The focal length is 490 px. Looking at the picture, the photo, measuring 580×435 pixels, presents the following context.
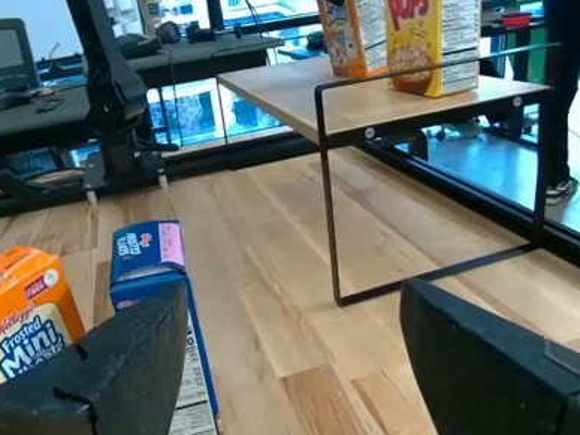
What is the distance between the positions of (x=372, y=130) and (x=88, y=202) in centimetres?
49.7

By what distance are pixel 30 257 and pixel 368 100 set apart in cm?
29.9

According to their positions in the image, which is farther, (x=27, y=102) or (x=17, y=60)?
(x=17, y=60)

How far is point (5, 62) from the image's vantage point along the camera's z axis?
1.535 m

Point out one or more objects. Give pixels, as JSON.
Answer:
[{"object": "blue box", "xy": [192, 386]}]

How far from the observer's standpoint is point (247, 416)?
1.031 ft

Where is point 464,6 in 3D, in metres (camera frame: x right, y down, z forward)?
(0.134, -0.163, 0.385)

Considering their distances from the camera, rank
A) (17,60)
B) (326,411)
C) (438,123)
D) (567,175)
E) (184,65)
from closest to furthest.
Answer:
(326,411)
(438,123)
(184,65)
(17,60)
(567,175)

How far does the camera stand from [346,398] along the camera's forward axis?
321 millimetres

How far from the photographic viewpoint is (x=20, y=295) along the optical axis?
0.826 ft

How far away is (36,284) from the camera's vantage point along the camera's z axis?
0.852ft

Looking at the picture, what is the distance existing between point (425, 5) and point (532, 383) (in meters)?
0.385

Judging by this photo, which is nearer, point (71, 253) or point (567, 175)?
point (71, 253)

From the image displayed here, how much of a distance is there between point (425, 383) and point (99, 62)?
0.679 m

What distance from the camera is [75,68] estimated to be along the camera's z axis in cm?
312.8

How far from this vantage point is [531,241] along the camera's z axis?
476mm

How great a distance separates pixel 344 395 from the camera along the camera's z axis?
324 mm

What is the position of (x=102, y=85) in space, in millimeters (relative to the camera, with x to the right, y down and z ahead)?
(-260, -182, 654)
